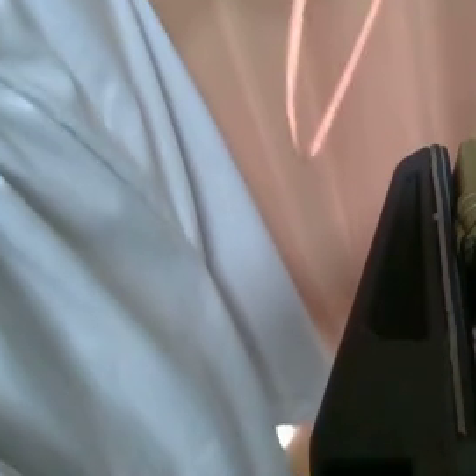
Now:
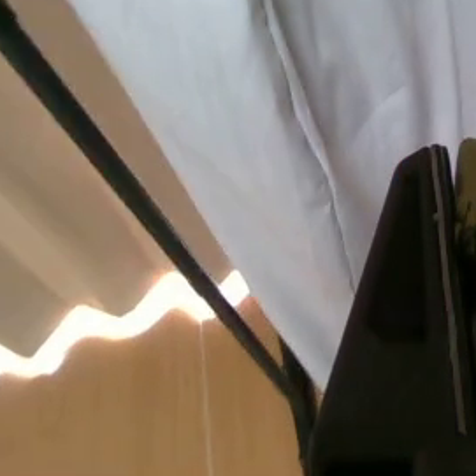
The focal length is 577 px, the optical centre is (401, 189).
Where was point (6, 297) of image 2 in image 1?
out of view
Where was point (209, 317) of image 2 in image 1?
out of view
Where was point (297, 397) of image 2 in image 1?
out of view
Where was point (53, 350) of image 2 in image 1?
out of view
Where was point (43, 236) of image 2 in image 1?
out of view
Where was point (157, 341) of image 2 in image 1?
out of view
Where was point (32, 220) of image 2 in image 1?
out of view
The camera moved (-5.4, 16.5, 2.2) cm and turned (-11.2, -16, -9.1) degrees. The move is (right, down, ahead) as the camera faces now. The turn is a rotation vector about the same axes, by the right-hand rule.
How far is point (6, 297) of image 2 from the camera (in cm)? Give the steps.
Match in image 1: out of view, so can't triangulate
Estimated depth ≈ 103.9 cm
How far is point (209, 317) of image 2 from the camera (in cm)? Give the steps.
Match in image 1: out of view, so can't triangulate
Estimated depth ≈ 112.5 cm
